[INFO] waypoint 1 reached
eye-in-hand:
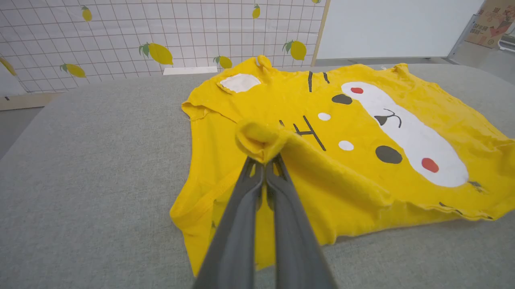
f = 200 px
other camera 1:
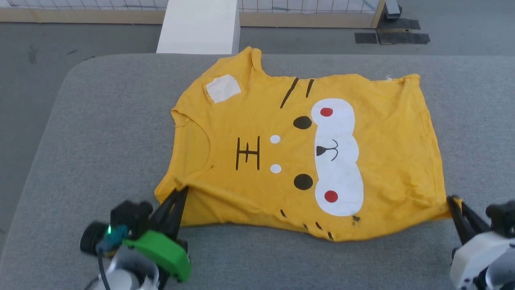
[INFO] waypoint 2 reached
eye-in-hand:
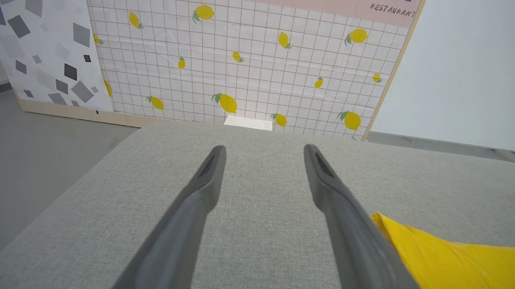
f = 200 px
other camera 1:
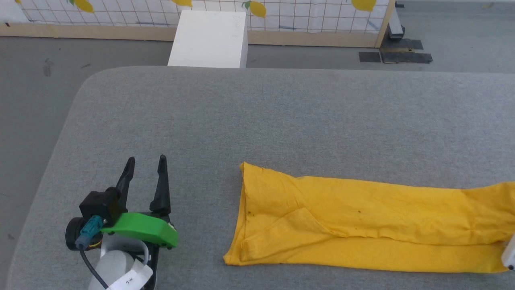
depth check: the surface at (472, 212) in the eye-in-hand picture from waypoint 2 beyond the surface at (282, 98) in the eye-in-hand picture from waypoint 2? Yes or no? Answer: no
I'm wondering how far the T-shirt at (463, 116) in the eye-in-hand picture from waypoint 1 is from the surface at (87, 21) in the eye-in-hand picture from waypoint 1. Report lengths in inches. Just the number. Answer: 41.8
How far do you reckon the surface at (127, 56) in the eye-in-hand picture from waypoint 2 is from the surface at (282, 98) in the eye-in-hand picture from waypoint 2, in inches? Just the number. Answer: 27.7
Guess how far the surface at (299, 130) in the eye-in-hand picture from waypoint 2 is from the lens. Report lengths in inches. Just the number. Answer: 38.0
